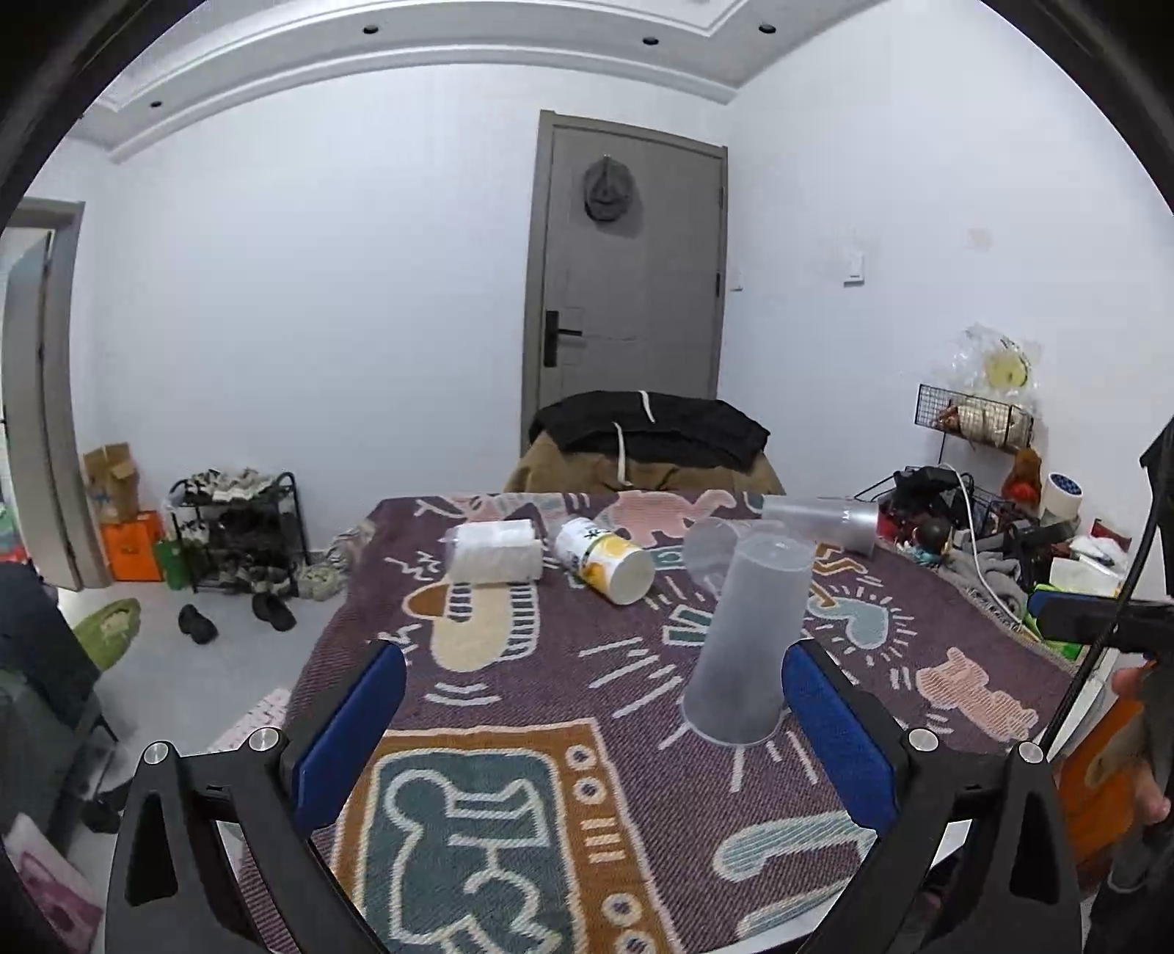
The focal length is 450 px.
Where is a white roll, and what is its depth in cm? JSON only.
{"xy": [495, 551], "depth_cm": 47.2}
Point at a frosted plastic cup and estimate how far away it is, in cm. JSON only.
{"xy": [731, 704], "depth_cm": 28.5}
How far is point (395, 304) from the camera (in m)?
1.556
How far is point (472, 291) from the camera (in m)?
1.620
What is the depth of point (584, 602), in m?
0.476
